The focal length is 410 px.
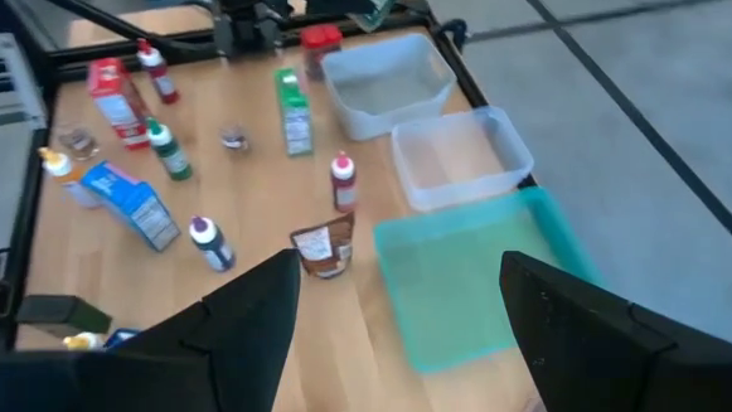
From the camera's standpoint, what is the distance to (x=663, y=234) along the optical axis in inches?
61.71

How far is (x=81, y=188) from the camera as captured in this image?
566mm

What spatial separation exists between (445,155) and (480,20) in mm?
1965

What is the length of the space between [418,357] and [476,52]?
1953 millimetres

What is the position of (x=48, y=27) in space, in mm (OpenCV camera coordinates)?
(-575, -324, 729)

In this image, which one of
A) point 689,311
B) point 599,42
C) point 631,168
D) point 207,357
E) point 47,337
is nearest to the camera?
point 207,357

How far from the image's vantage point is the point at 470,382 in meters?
0.494

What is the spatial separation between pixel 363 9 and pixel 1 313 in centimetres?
57.3

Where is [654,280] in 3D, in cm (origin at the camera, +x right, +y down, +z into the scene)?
(104.0, 26.8, 146.9)

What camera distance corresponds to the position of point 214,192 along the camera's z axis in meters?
0.628

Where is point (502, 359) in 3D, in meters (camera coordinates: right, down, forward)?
(0.169, 0.190, 0.509)

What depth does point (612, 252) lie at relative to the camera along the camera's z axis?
4.995ft

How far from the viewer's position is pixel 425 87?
0.748m

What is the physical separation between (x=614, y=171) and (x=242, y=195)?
5.462ft

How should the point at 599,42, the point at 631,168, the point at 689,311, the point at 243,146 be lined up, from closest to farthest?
the point at 243,146 → the point at 689,311 → the point at 631,168 → the point at 599,42

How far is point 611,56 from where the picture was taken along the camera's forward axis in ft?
7.075

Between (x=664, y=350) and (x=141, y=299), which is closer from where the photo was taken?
(x=664, y=350)

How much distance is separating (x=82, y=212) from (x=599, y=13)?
276.3cm

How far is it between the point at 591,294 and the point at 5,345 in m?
0.660

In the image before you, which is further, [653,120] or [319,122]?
[653,120]

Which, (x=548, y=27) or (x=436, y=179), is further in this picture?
(x=548, y=27)

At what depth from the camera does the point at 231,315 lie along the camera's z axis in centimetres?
7.0

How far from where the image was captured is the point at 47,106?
2.317 ft
